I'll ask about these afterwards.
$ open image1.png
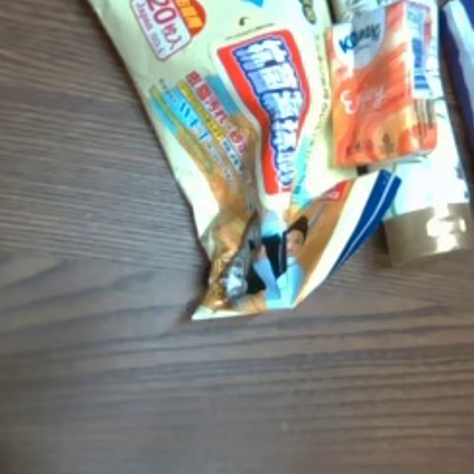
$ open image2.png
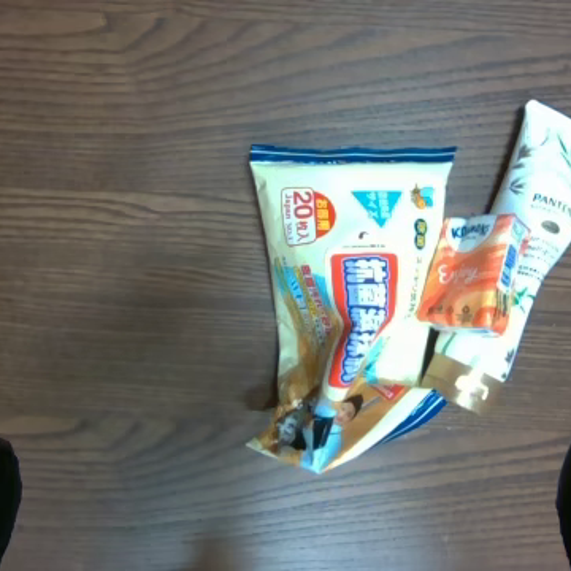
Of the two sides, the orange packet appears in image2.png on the right.
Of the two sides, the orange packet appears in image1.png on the right.
